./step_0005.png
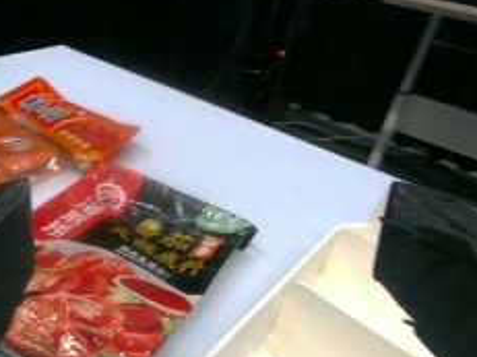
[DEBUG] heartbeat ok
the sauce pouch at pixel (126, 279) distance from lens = 10.8 inches
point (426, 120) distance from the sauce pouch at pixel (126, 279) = 66.1 inches
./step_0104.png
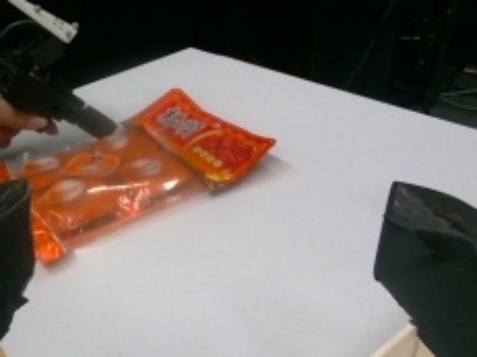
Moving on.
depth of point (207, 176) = 17.1 inches
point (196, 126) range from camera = 20.1 inches
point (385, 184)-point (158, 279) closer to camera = point (158, 279)
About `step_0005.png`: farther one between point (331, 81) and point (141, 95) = point (331, 81)
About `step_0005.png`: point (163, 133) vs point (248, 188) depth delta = 2.8 inches
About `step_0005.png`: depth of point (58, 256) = 10.7 inches
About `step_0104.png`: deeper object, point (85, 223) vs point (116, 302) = point (85, 223)
